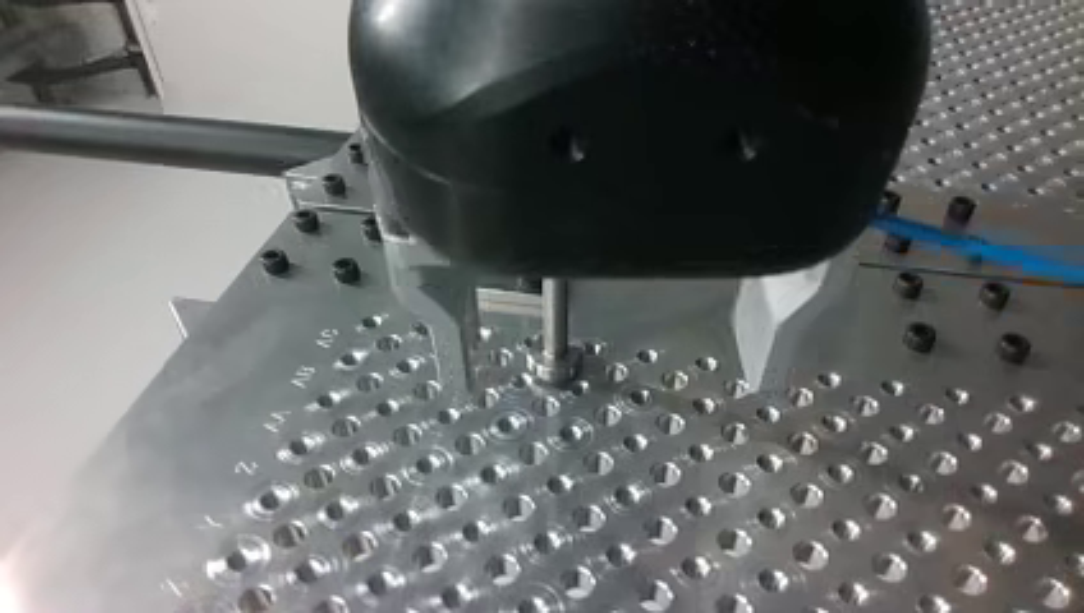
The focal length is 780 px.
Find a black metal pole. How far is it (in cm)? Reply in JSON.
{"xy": [152, 139], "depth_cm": 46.1}
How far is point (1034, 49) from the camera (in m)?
0.473
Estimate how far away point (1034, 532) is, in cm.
21.7
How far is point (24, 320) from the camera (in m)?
1.351
